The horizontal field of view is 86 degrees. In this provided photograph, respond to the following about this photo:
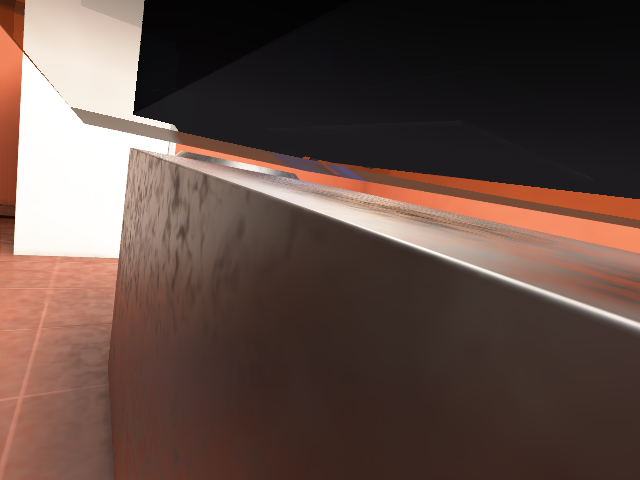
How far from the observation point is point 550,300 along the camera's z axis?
0.079 meters

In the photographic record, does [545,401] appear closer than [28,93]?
Yes

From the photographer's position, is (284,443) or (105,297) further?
(105,297)

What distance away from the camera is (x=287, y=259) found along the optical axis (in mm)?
181

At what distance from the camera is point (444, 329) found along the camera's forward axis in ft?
0.331

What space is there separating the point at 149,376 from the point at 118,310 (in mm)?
539

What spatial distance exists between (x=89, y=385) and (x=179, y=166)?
935mm

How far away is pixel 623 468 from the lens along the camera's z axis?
0.067 m

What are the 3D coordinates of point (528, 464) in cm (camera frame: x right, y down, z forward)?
(4.9, 5.2, 8.0)

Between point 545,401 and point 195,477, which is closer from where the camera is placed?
point 545,401

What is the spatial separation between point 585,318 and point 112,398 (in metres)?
1.100

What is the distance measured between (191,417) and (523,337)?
0.306 meters

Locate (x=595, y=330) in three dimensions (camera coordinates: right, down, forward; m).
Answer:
(0.057, 0.019, 0.072)

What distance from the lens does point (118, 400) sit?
78.6 centimetres

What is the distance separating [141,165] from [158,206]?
0.270 metres

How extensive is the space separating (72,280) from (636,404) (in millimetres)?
2077

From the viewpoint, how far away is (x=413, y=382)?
0.109 meters

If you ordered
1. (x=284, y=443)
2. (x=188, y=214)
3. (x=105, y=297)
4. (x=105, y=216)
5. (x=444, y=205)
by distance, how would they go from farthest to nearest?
1. (x=444, y=205)
2. (x=105, y=216)
3. (x=105, y=297)
4. (x=188, y=214)
5. (x=284, y=443)

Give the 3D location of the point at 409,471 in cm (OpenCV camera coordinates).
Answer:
(2.8, 7.3, 10.8)

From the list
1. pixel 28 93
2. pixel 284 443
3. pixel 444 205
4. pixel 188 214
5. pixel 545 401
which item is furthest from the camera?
pixel 444 205

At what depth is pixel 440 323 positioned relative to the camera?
0.335ft

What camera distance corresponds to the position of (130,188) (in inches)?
34.94

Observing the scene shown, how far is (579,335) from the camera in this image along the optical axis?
7.4 centimetres
